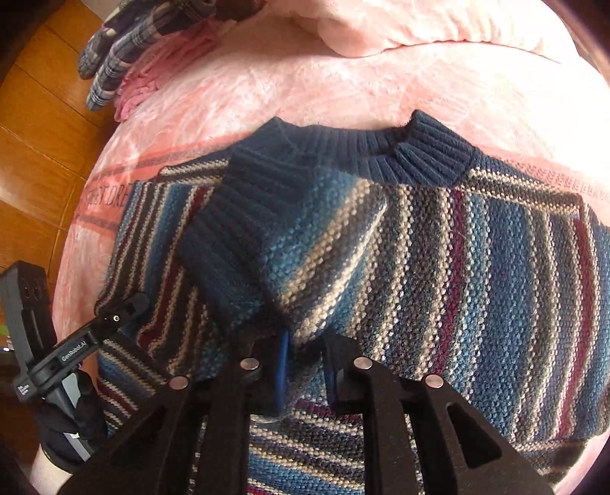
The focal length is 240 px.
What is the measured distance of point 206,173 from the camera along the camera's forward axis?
0.193 meters

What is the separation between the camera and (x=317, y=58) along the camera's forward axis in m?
0.233

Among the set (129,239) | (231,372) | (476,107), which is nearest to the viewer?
(231,372)

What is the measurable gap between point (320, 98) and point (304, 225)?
6.57 inches

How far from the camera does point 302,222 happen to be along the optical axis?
12.6 centimetres

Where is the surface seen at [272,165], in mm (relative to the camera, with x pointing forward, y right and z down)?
(152, -23, -64)

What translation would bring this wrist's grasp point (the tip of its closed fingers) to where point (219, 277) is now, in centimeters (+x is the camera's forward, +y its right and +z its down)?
(1.3, -5.7, -2.4)

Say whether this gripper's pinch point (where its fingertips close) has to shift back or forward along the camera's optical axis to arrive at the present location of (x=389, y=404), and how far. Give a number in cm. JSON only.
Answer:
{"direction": "back", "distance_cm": 7.3}

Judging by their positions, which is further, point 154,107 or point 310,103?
point 154,107

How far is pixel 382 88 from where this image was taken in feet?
0.602

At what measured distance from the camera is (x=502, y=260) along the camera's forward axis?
98 millimetres

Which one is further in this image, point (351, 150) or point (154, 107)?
point (154, 107)

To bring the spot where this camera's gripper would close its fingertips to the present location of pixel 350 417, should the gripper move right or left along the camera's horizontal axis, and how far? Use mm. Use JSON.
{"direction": "right", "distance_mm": 26}

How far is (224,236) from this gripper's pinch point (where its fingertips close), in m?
0.077

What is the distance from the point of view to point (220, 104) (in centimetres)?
26.0

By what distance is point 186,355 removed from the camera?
14.1 centimetres

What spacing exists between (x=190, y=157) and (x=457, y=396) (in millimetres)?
315

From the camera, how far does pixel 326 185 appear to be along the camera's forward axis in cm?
12.9

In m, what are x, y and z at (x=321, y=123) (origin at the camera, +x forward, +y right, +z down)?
(0.186, 0.014, -0.122)

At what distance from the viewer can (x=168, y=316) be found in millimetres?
161

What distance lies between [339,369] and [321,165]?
132 millimetres

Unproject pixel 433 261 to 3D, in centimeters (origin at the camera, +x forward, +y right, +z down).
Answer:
(11.3, 6.9, 0.2)

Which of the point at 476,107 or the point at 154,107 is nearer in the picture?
the point at 476,107

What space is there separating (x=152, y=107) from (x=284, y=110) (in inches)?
17.69

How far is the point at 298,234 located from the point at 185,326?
0.110 meters

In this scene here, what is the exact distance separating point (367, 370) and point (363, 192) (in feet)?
0.304

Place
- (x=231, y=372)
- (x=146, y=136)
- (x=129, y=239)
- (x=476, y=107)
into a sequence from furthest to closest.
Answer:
(x=146, y=136)
(x=129, y=239)
(x=476, y=107)
(x=231, y=372)
